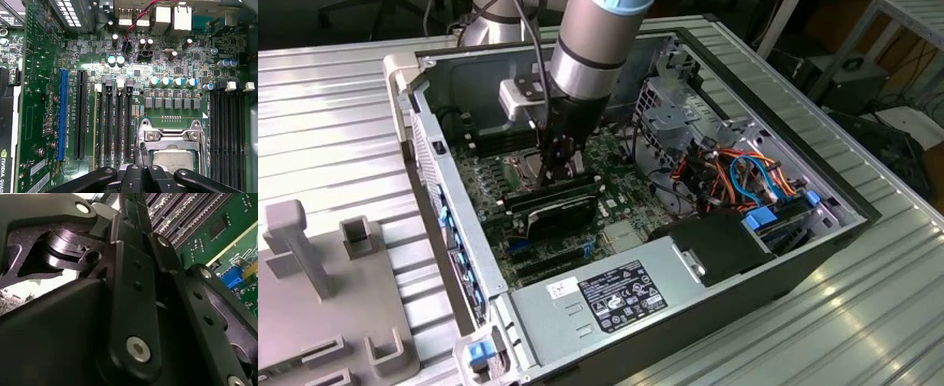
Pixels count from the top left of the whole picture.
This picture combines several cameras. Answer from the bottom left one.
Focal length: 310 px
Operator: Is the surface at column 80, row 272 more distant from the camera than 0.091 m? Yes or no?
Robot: Yes
